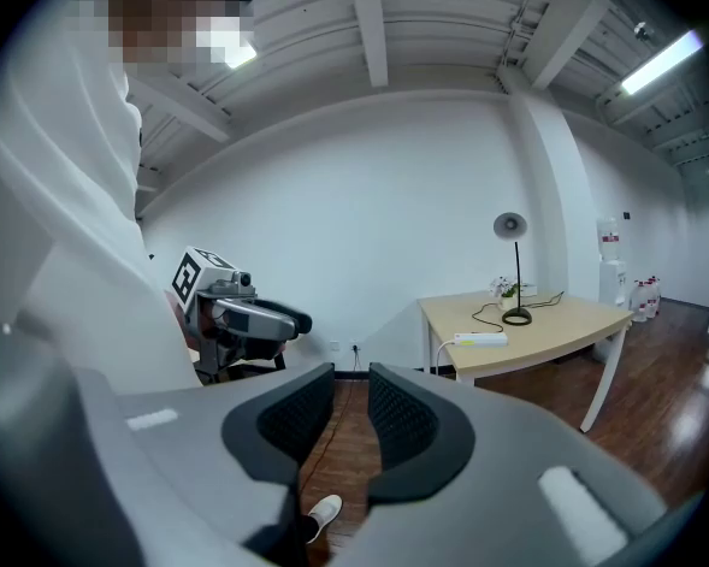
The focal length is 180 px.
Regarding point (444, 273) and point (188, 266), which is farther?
point (444, 273)

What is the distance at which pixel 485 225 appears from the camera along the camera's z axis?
123.2 cm

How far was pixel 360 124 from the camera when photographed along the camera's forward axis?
1.299 m

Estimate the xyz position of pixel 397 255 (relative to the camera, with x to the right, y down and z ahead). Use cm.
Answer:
(34.7, -22.0, 142.3)

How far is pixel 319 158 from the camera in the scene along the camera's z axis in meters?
1.422

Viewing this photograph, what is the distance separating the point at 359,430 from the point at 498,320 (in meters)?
1.102

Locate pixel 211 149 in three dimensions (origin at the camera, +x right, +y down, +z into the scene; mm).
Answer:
(-1844, -1710, 1628)

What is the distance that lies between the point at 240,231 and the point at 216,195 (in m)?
0.657

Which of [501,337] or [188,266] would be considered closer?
[188,266]

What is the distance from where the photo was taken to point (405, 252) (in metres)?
1.407

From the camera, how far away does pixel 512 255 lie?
1.210 m

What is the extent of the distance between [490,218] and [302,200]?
1.604 metres

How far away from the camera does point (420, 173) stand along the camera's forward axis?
4.205 feet

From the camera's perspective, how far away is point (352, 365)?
1665 mm

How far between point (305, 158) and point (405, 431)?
1906mm

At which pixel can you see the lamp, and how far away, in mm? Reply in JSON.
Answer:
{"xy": [510, 225], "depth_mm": 625}

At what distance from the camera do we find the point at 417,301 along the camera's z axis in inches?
56.79

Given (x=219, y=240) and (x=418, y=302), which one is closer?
(x=418, y=302)
